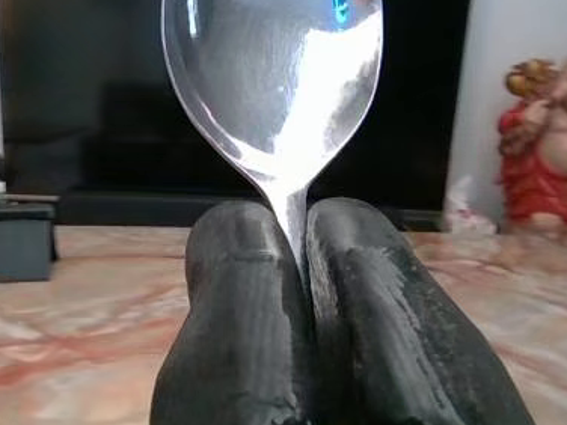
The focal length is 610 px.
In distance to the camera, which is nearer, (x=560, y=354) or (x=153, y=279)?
(x=560, y=354)

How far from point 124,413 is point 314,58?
341 mm

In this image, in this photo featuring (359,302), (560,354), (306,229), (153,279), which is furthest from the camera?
(153,279)

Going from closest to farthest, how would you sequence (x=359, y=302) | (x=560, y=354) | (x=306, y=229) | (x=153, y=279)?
1. (x=359, y=302)
2. (x=306, y=229)
3. (x=560, y=354)
4. (x=153, y=279)

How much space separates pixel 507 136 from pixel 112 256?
3.313ft

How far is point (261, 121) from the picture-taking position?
109mm

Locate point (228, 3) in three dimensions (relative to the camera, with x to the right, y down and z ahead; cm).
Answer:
(-1.0, -3.8, 10.9)

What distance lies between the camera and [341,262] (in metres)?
0.08

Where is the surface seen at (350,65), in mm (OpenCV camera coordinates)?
(12, -27, 114)

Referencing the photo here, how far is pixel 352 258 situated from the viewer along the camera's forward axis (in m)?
0.08

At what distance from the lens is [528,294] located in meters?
0.67

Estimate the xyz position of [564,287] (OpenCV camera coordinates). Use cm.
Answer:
(31.2, 8.4, 71.1)

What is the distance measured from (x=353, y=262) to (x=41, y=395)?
39.4 centimetres

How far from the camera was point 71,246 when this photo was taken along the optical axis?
2.505 ft

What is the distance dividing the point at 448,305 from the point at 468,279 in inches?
26.43

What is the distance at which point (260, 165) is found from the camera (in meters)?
0.11

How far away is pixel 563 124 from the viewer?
1.42 m

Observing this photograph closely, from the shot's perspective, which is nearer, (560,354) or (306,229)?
(306,229)

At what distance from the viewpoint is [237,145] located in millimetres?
108

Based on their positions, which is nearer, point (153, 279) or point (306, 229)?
point (306, 229)

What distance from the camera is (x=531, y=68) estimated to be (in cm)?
145.0

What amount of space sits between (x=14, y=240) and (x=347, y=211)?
60.9 cm

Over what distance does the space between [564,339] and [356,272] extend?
552mm
